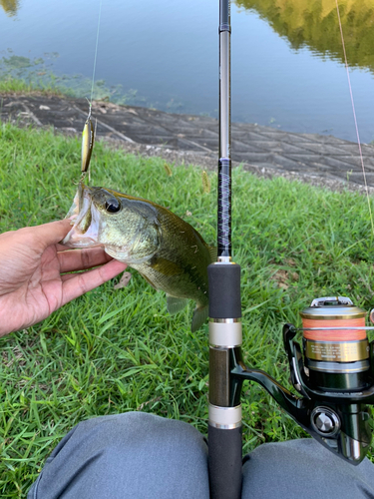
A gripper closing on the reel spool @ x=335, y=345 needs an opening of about 5 cm.
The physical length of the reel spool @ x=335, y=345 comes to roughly 7 cm.
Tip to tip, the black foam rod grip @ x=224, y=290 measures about 4 cm.
